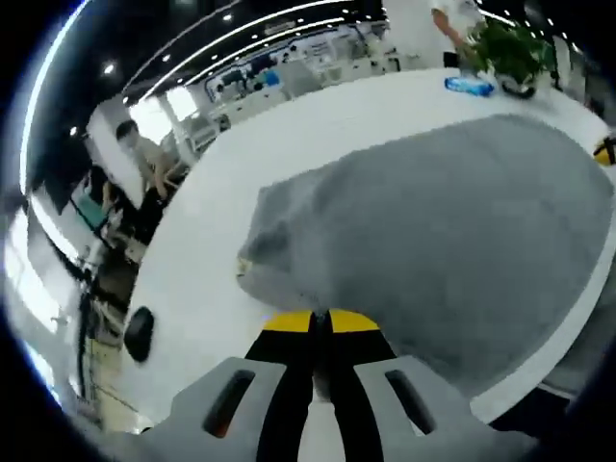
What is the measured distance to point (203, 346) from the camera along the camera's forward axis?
0.180 meters

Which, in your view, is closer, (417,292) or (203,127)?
(417,292)

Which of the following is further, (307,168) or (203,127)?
(203,127)

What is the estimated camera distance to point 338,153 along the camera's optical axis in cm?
34.0

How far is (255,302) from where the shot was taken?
199 millimetres

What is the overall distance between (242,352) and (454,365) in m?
0.184

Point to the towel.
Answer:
(452, 221)

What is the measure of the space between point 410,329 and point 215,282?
0.774 ft

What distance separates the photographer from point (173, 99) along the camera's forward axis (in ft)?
11.674

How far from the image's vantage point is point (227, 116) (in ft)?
7.013

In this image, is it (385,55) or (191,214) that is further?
(385,55)

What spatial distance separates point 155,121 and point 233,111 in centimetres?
302.8

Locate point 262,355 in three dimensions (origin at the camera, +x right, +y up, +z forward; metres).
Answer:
(-0.021, -0.052, 0.067)

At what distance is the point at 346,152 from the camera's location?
332 millimetres

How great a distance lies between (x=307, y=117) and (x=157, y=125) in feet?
16.088

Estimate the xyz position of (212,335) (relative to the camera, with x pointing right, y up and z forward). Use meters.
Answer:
(-0.120, -0.127, 0.187)

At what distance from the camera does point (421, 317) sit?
0.372 ft

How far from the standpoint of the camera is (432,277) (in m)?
0.123
